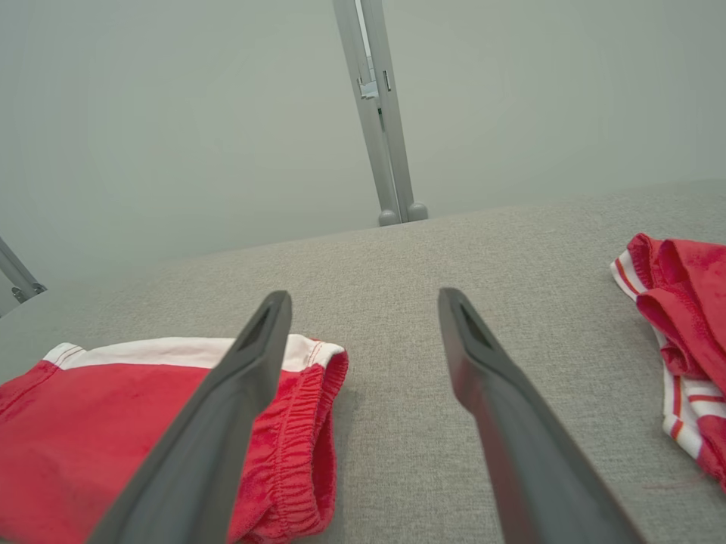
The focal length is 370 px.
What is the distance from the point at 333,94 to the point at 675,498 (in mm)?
614

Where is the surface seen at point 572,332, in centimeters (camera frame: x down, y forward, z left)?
(4.1, 25.6, -14.2)

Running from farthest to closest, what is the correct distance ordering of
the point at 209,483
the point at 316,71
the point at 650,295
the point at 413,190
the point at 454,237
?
the point at 413,190 → the point at 316,71 → the point at 454,237 → the point at 650,295 → the point at 209,483

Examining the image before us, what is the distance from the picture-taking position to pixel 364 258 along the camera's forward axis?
391 mm

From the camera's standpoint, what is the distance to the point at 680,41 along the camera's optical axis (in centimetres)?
51.8

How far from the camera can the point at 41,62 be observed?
0.61m

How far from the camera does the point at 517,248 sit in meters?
0.35

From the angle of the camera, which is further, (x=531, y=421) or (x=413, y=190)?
(x=413, y=190)

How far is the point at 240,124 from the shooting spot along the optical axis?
0.64 meters

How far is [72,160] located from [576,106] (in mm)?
915

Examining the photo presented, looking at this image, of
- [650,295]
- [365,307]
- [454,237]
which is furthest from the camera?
[454,237]

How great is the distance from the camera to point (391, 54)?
1.863 ft

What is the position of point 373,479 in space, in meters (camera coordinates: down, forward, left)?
(0.116, 0.208, -0.006)

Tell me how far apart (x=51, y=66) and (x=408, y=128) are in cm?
63.2

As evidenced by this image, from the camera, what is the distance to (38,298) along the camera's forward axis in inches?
20.67

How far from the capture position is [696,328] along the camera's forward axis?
0.671ft

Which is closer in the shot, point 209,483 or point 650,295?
point 209,483

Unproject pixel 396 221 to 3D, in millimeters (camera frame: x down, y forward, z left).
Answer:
(-95, 712, -64)

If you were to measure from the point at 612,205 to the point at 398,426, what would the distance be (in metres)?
0.33

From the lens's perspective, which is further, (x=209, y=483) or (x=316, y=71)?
(x=316, y=71)

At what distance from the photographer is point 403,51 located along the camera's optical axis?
564 mm

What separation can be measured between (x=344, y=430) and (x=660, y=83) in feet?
2.20

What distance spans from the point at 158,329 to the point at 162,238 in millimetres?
491
